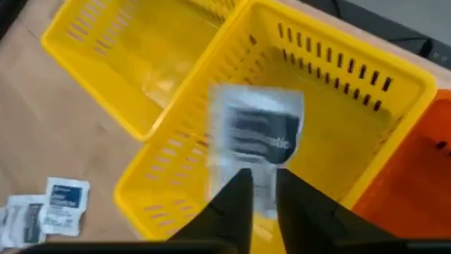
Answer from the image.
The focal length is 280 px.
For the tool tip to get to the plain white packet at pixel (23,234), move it twenty-two centimetres left, thirteen centimetres down and twelve centimetres forward.
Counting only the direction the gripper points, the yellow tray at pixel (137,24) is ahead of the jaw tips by nineteen centimetres.
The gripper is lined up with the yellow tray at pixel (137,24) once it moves eleven centimetres left and six centimetres up.
